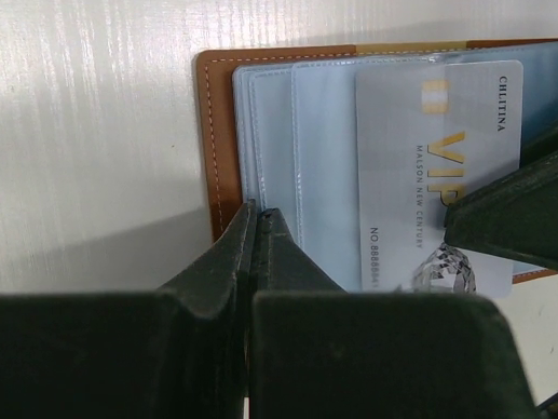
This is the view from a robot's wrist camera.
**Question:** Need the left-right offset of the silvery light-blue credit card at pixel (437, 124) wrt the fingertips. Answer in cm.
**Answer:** Measured sideways from the fingers, the position of the silvery light-blue credit card at pixel (437, 124) is 5.8 centimetres right.

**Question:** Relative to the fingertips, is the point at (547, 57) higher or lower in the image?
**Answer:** In the image, the point at (547, 57) appears higher than the fingertips.

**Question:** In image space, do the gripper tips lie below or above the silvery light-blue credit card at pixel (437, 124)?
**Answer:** In the photo, the gripper tips are below the silvery light-blue credit card at pixel (437, 124).

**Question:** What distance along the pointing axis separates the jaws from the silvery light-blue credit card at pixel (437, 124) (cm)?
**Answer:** Along the gripper's pointing direction, the silvery light-blue credit card at pixel (437, 124) lies ahead of the fingertips by 2.0 centimetres.

